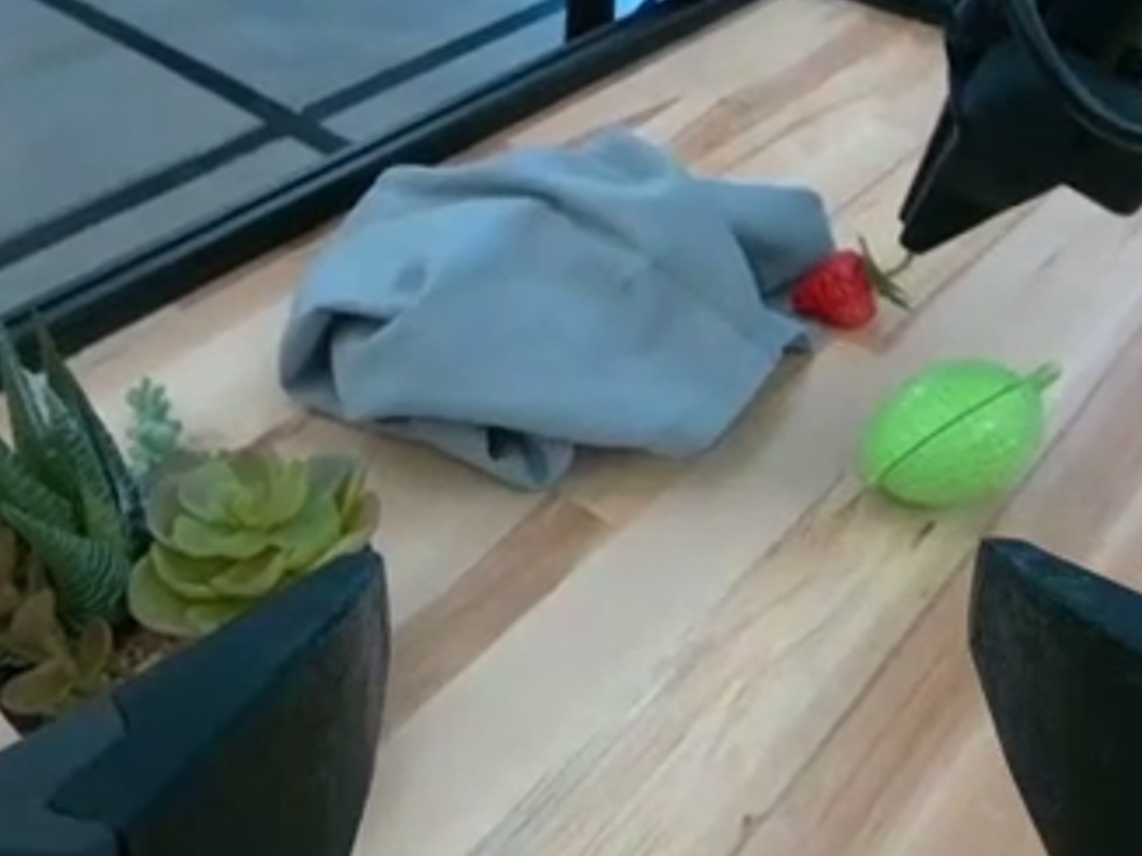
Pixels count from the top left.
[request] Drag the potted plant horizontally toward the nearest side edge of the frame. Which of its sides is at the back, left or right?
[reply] right
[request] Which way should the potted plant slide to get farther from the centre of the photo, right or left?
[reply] left
